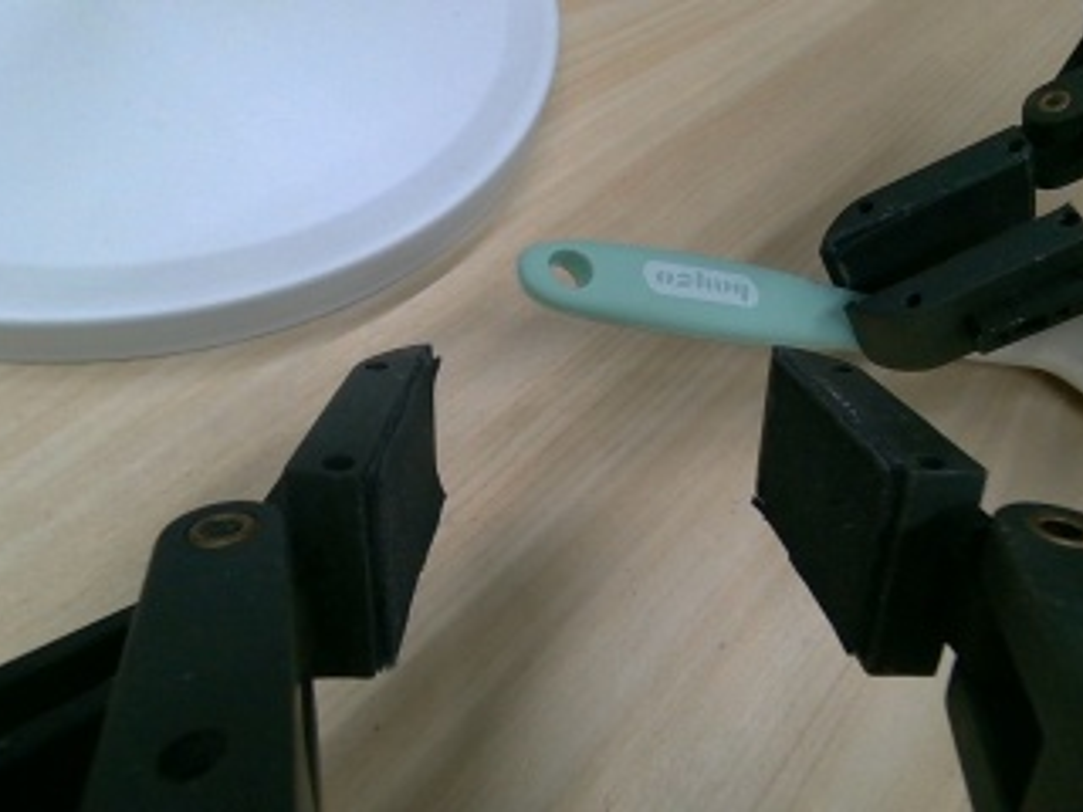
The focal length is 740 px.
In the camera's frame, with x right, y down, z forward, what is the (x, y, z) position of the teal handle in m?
(0.014, -0.021, 0.128)
